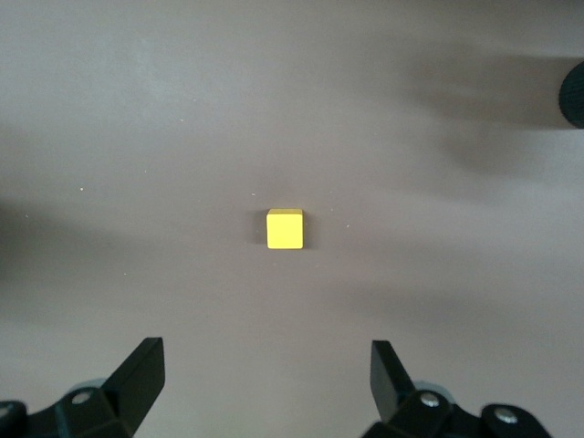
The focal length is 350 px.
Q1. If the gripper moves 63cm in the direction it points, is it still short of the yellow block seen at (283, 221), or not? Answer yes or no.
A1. no

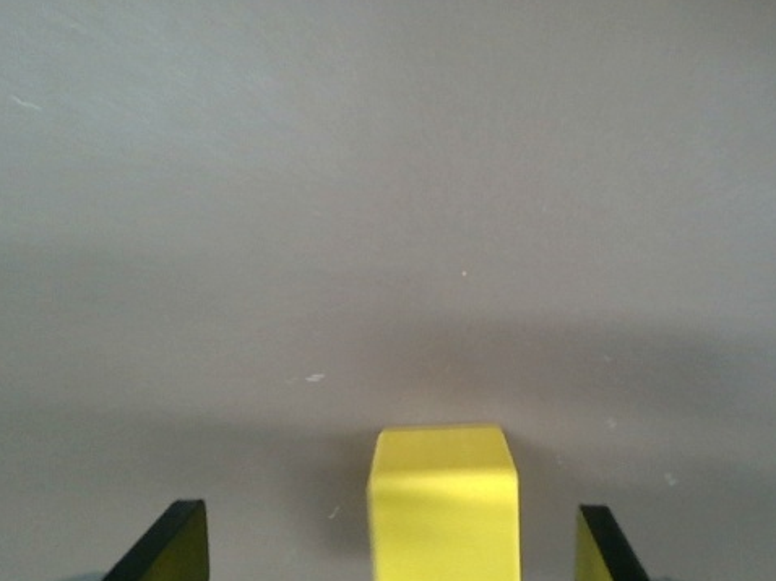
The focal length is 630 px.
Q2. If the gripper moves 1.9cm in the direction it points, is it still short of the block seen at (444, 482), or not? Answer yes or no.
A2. yes

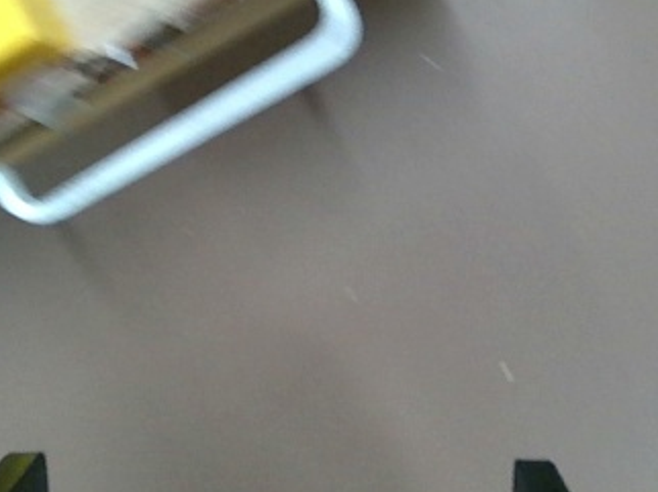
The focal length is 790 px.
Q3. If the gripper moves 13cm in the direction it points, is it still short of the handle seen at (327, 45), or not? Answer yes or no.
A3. yes

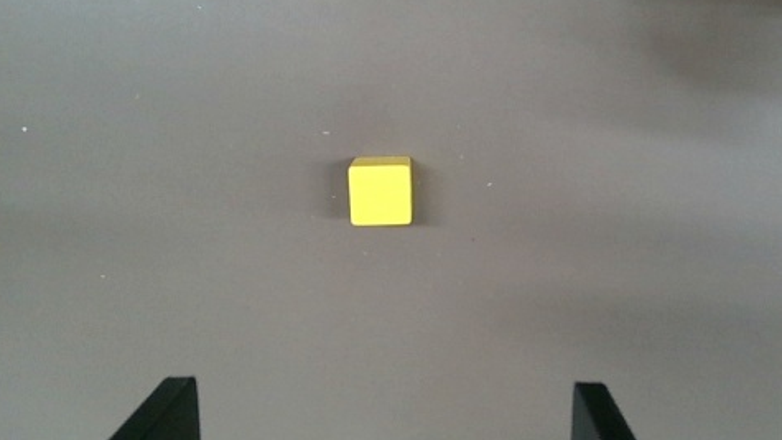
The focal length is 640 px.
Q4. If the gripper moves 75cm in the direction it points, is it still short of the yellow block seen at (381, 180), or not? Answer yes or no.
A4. no

